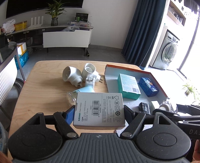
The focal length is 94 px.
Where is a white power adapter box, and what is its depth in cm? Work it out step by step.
Pixel: (100, 109)
Edge pixels: (74, 110), (124, 111)
Apparent span = √((124 - 74)² + (111 - 110)²) = 50 px
Actual span ≈ 6.7 cm
Depth = focal length · actual span / apparent span = 94 · 6.7 / 50 = 12.6 cm
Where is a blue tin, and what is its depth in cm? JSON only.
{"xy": [148, 86], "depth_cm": 32.2}
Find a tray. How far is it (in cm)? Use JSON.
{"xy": [112, 77], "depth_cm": 36.7}
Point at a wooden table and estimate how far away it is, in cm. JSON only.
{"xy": [41, 87], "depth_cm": 25.9}
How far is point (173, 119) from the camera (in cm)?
9.0
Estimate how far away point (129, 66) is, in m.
0.487
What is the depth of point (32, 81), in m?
0.269
